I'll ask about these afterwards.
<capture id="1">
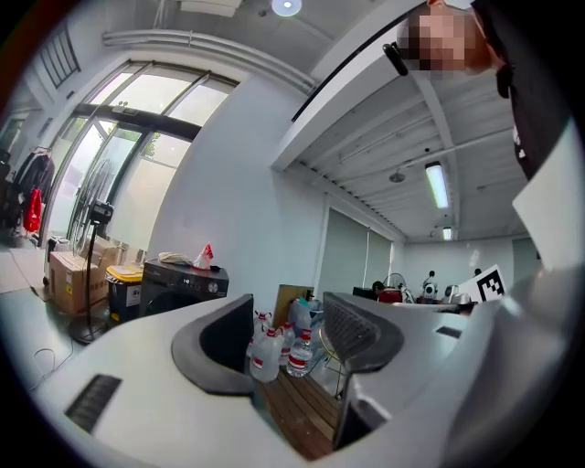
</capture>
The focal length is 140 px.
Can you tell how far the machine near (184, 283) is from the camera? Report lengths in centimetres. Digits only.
73
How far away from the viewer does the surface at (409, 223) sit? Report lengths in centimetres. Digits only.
326
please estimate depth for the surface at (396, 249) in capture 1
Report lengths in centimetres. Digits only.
424
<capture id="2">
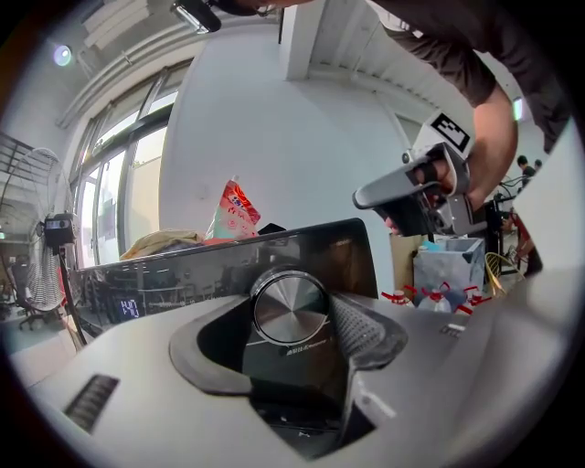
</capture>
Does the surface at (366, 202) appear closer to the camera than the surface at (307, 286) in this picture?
No.
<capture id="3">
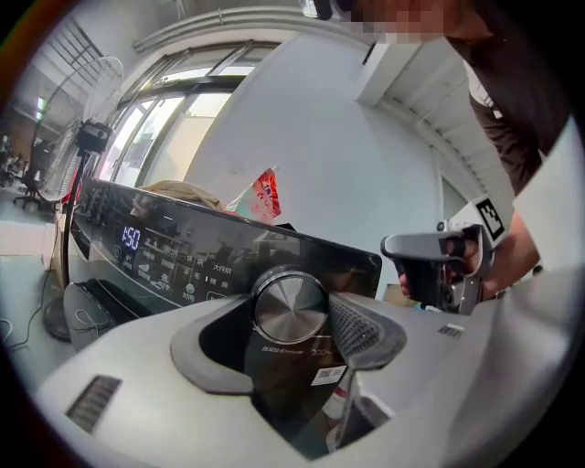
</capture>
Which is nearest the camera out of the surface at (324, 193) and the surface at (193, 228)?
surface at (193, 228)
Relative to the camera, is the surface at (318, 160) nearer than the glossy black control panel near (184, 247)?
No.
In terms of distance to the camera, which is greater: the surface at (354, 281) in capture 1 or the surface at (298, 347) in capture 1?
surface at (354, 281) in capture 1
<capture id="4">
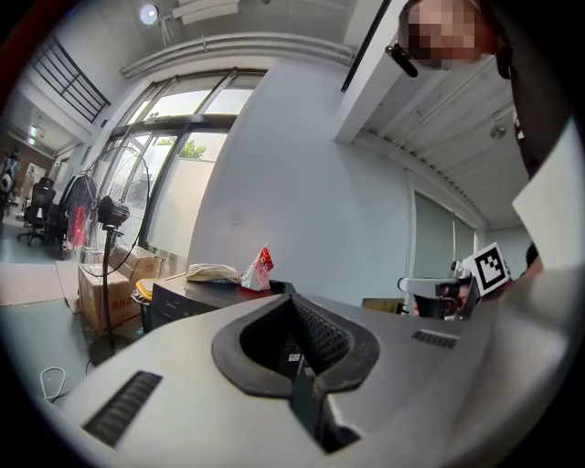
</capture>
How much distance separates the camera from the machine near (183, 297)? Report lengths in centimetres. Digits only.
37
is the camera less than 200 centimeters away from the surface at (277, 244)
Yes.
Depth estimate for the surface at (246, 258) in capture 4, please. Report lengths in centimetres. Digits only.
115
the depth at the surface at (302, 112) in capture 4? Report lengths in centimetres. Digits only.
138
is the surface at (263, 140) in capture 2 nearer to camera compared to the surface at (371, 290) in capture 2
No.
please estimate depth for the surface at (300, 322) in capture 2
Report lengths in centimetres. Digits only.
10
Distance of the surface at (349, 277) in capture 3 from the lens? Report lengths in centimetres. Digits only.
13
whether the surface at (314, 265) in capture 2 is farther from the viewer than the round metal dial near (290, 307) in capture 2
Yes.
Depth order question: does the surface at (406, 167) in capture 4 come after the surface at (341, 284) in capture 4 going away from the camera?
Yes.
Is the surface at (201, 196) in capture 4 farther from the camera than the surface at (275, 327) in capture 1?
No.
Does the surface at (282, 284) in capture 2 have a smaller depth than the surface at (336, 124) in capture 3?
Yes.
